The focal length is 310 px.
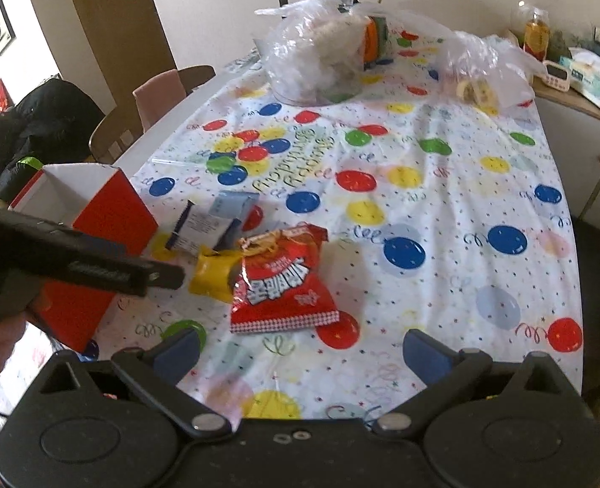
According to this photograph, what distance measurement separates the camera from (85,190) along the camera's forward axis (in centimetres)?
40.8

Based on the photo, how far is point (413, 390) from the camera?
227mm

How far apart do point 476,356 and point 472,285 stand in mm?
227

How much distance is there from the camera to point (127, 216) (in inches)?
13.45

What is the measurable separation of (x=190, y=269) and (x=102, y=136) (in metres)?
0.620

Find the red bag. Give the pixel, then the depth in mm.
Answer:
[282, 285], 283 mm

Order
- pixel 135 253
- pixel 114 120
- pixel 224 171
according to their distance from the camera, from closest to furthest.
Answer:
pixel 135 253
pixel 224 171
pixel 114 120

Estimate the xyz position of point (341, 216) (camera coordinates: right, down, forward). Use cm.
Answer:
(4.7, -3.1, 35.5)

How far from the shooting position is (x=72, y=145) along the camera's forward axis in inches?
56.45

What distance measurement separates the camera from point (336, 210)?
0.362 metres

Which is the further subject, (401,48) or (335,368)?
(401,48)

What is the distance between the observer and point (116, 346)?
29.4 cm

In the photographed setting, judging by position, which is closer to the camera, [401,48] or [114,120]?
[401,48]

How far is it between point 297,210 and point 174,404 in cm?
32.2

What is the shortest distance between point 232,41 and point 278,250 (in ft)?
3.365

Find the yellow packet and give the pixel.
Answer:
(215,277)

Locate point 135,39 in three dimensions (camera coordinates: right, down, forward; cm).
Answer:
(-123.8, -155.8, 176.4)

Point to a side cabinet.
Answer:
(583, 139)

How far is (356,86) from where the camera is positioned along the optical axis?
533 millimetres

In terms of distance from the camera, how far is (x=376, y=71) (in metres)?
0.591
